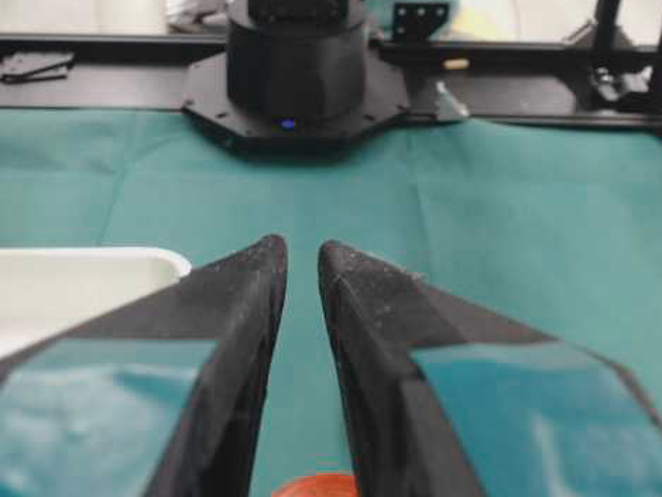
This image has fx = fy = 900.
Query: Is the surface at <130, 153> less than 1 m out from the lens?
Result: Yes
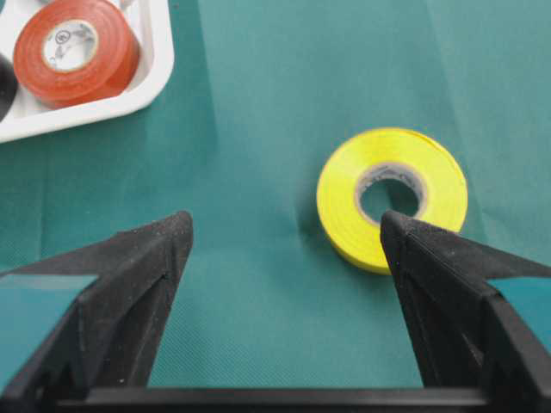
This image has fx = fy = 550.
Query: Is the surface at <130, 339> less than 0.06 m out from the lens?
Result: No
